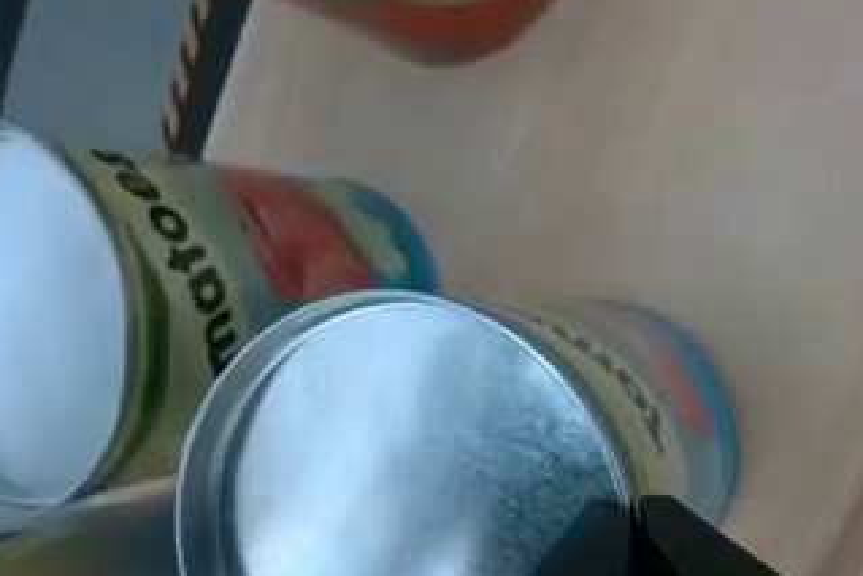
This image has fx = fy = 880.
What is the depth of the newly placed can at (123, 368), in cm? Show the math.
Physical size ≈ 5.8 cm
Edge pixels: (103, 488), (160, 157)
Size in the image = √((160 - 103)² + (488 - 157)²) = 336 px
Depth = focal length × physical size / size in the image = 880 × 5.8 / 336 = 15.2 cm
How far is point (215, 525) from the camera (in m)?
0.135
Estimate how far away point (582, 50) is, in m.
0.202
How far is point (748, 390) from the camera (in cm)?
19.6
